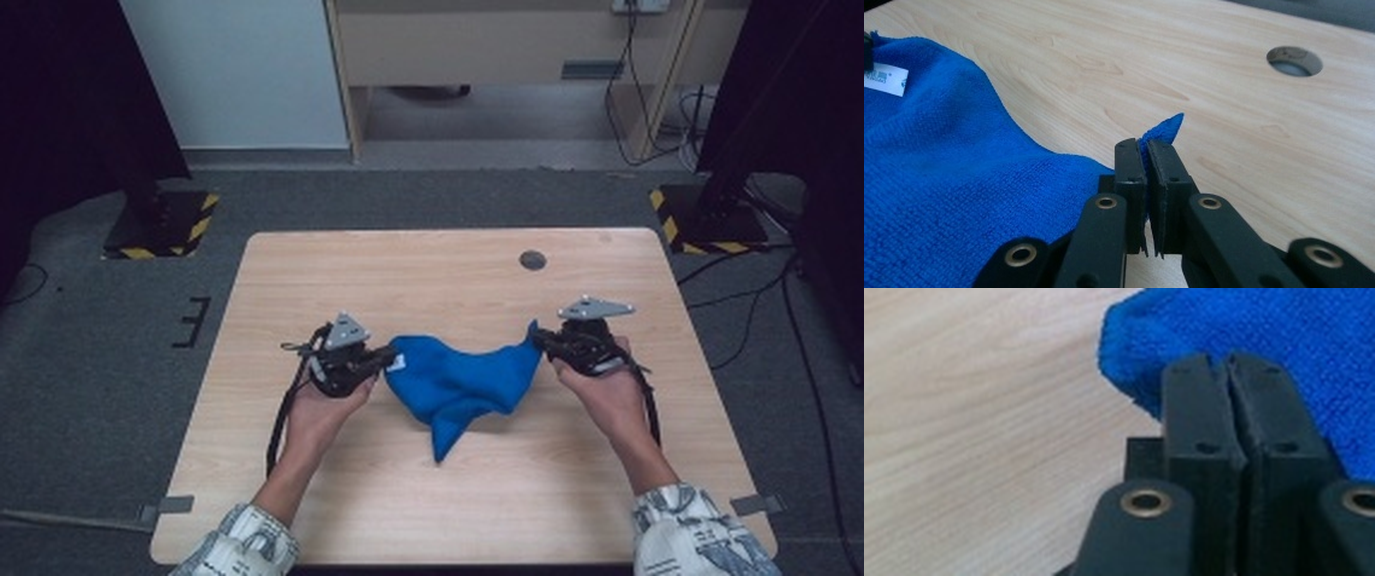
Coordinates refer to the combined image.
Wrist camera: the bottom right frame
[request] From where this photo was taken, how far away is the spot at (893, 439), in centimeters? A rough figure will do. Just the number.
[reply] 19
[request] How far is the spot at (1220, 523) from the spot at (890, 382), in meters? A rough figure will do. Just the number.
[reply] 0.15
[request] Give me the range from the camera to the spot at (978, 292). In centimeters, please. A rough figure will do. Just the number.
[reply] 22
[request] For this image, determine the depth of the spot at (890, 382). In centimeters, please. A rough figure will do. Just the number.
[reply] 20
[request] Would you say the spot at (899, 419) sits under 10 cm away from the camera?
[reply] No.
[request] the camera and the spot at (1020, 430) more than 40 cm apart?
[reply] No.
